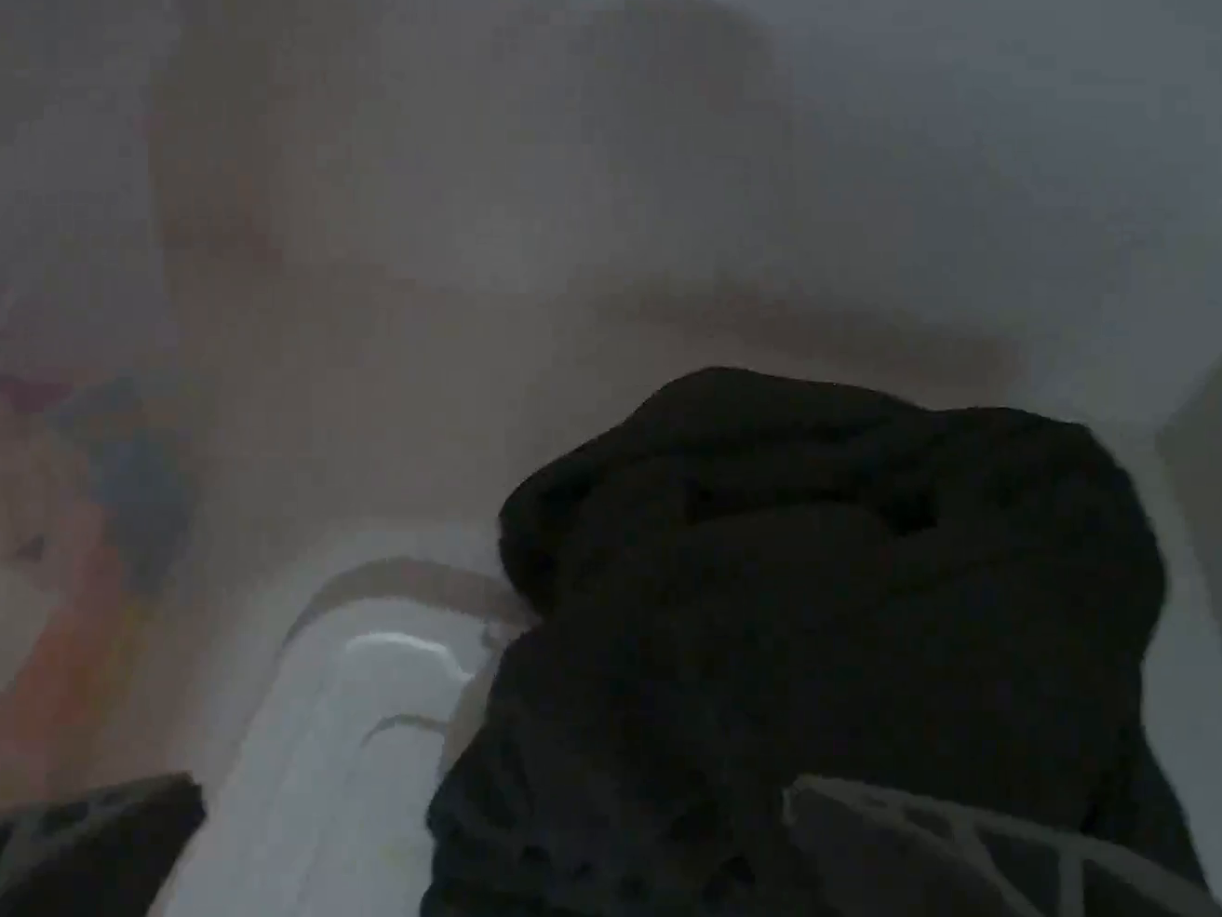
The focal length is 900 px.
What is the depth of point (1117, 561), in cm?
33.1
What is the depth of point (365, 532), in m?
0.429
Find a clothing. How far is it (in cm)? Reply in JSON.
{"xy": [781, 581], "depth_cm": 30.3}
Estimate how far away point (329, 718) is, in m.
0.363
